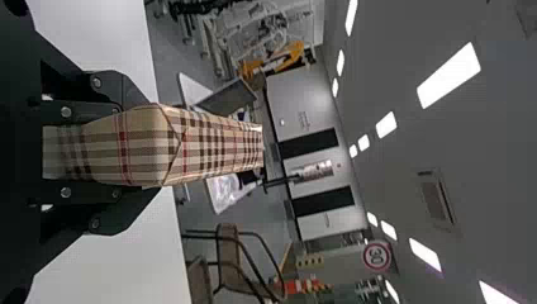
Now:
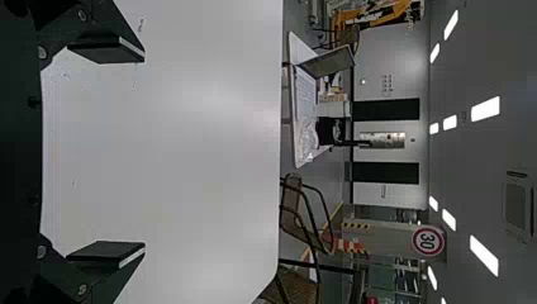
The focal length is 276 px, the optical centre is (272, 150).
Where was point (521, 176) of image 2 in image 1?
[428, 174]
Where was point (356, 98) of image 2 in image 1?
[280, 138]
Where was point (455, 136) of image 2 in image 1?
[371, 153]
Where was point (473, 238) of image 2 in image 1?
[412, 241]
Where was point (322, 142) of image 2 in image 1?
[243, 181]
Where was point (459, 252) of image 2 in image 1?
[405, 258]
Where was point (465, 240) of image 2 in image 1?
[406, 244]
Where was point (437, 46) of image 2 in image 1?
[335, 81]
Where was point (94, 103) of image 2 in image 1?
out of view
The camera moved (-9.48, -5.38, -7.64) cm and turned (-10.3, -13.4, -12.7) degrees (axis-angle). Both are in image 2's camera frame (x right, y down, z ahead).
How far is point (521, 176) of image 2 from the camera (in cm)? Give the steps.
In image 1: (428, 174)
Lens distortion: small
Without the rotation = (428, 174) rotated by (10.3, 13.4, 12.7) degrees = (519, 172)
Disparity in y = 172 - 176 = -4 px, too small to triangulate
Estimated depth ≈ 335.8 cm
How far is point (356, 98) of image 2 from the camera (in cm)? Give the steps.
In image 1: (280, 138)
Lens distortion: small
Without the rotation = (280, 138) rotated by (10.3, 13.4, 12.7) degrees = (355, 96)
Disparity in y = 96 - 98 = -2 px, too small to triangulate
Estimated depth ≈ 972.5 cm
